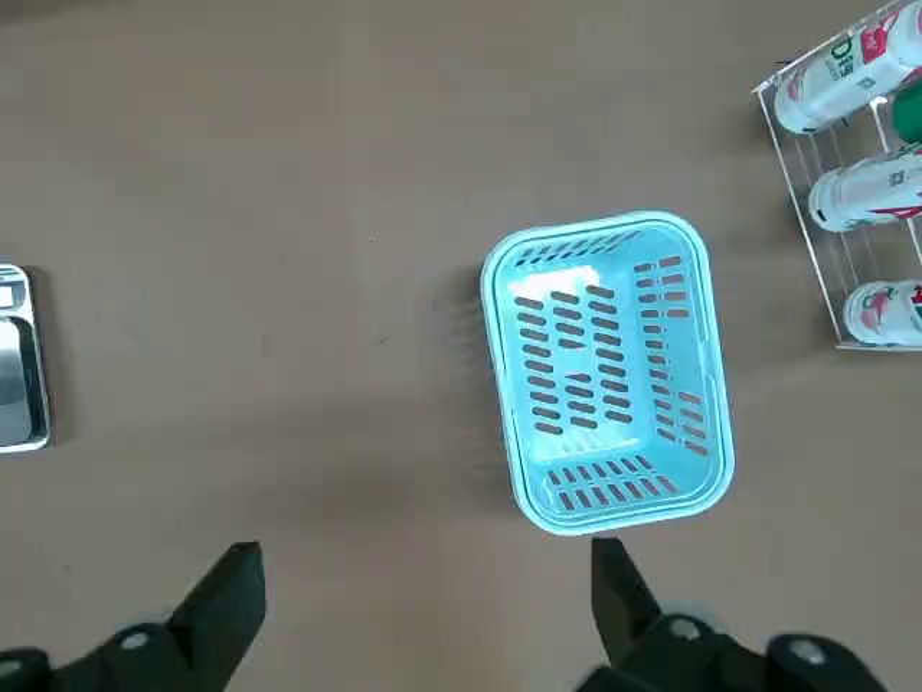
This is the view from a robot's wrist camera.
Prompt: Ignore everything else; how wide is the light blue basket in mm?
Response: 198 mm.

